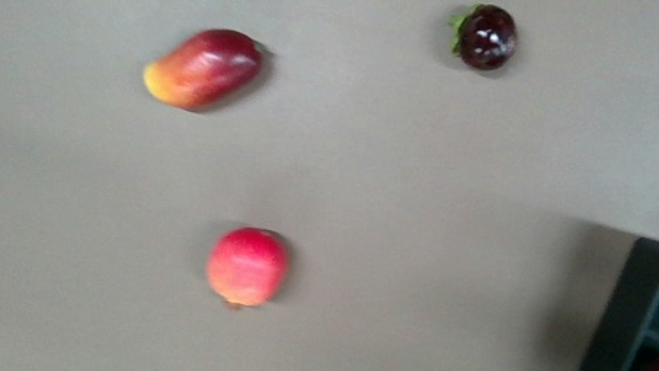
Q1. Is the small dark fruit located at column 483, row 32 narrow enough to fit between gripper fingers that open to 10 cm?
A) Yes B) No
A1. A) Yes

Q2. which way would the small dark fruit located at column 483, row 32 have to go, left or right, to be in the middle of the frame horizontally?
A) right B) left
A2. B) left

